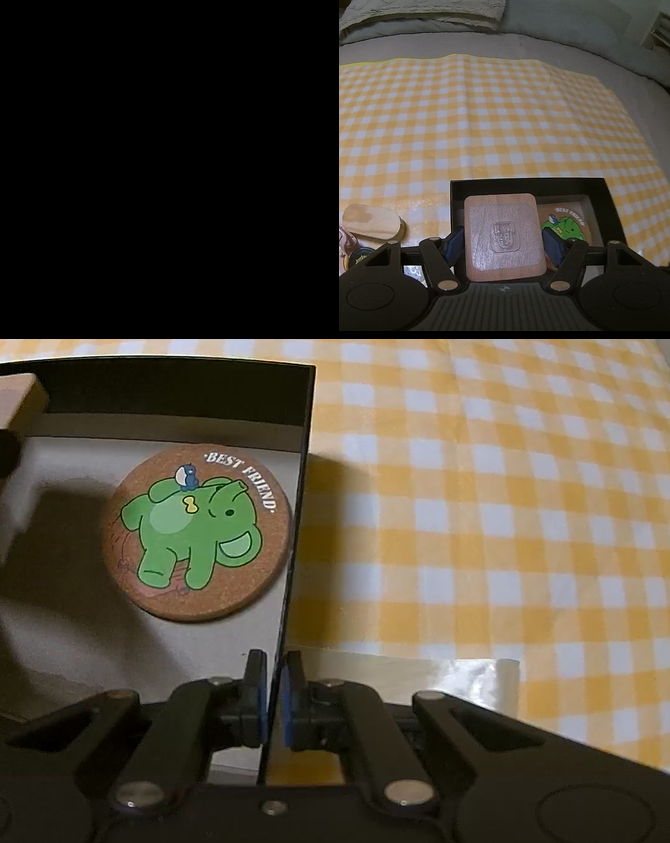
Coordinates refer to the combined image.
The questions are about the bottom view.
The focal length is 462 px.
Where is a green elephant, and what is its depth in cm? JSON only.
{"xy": [200, 533], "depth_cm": 22.9}
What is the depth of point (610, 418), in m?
0.267
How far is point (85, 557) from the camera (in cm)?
23.1
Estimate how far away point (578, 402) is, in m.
0.274
